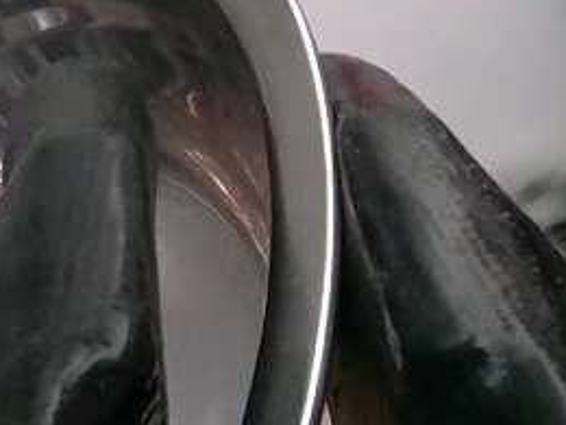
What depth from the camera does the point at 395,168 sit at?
0.07 meters

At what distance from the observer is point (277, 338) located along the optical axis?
67mm

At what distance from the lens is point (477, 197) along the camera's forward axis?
0.228 feet

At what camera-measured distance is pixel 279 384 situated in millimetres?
66

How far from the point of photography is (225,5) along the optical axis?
9.3 cm

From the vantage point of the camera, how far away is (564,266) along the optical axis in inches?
2.72

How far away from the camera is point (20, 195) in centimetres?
6.7

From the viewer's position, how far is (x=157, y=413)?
6.3cm

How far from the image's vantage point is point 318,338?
0.217 ft
